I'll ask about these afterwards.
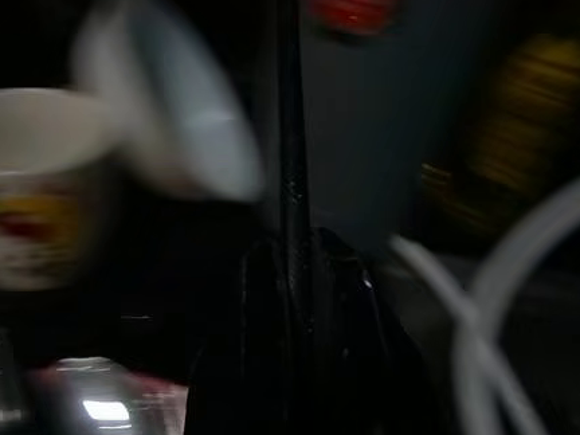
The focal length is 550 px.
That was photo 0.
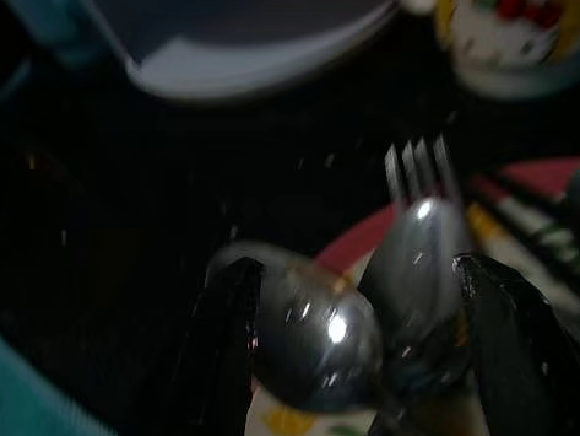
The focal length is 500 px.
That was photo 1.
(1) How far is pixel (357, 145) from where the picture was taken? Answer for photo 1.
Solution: 253 mm
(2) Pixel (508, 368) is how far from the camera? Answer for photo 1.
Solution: 81 mm
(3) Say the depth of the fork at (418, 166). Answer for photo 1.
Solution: 210 mm
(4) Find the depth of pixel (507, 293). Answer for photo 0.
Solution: 323 mm
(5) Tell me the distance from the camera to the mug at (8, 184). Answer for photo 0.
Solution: 255 mm
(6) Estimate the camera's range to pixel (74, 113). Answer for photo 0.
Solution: 302 mm
